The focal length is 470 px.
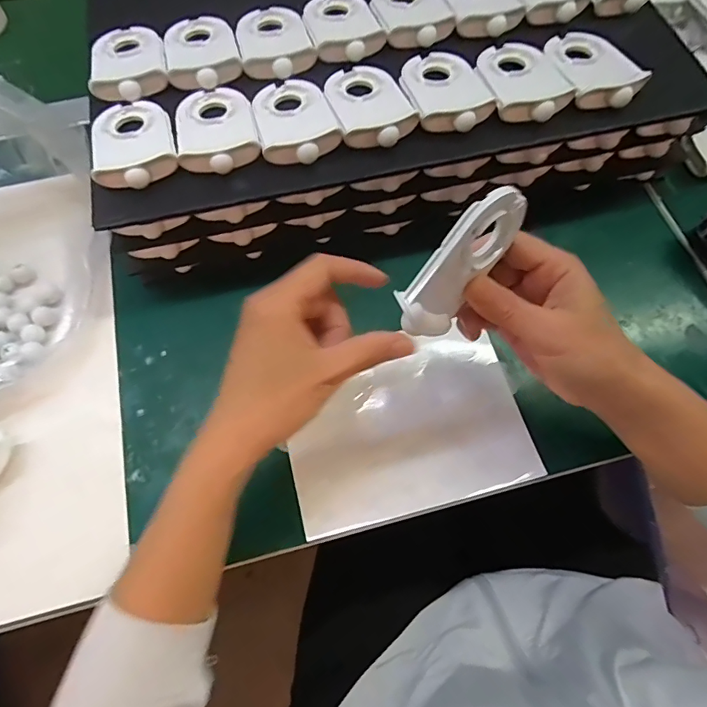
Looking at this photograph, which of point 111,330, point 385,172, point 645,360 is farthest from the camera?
point 111,330

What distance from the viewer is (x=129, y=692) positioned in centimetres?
24.0

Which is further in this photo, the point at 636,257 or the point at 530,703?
the point at 636,257

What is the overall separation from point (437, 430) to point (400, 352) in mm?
117

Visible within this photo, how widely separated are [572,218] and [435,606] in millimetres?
373

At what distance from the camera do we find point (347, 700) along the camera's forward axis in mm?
373

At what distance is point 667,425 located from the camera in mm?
278

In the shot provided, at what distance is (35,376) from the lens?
0.357 metres

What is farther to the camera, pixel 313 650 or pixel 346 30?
pixel 313 650

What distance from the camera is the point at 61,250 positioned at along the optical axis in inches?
16.63

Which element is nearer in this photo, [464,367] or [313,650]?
[464,367]

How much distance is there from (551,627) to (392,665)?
131 mm

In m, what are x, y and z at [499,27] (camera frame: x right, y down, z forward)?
(0.121, -0.270, 0.389)

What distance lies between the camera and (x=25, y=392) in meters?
0.352

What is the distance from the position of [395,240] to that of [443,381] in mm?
140

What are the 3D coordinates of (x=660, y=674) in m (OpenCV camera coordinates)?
(0.159, 0.167, 0.243)

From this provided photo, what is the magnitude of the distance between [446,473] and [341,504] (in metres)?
0.077

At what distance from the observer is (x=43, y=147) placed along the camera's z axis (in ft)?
1.302

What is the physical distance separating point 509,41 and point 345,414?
13.17 inches

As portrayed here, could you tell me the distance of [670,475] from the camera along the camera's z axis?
30.3cm

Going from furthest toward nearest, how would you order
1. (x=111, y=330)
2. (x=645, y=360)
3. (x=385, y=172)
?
1. (x=111, y=330)
2. (x=385, y=172)
3. (x=645, y=360)

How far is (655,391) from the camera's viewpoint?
267mm

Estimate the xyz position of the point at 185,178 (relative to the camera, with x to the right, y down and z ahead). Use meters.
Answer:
(-0.120, -0.126, 0.336)
